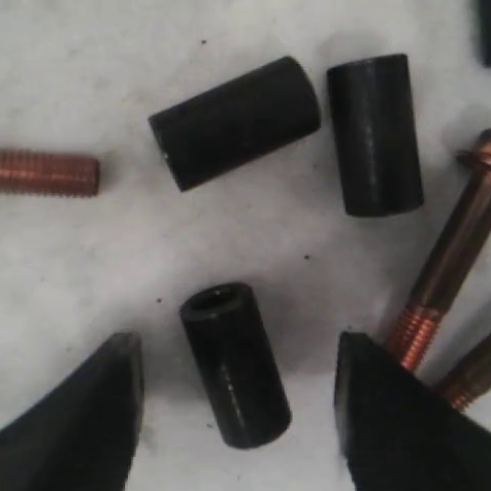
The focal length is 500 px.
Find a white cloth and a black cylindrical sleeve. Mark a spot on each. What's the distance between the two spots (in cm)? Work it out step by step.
White cloth: pixel (10, 289), depth ≈ 11.8 cm
Black cylindrical sleeve: pixel (234, 366), depth ≈ 11.5 cm
Offset in the image plane ≈ 5.5 cm
Depth offset = 11.8 - 11.5 = 0.3 cm
Distance = sqrt(offset in the image plane^2 + depth offset^2) = sqrt(5.5^2 + 0.3^2) = 5.5 cm
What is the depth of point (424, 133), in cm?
12.7
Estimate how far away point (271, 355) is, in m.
0.121
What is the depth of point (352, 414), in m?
0.105
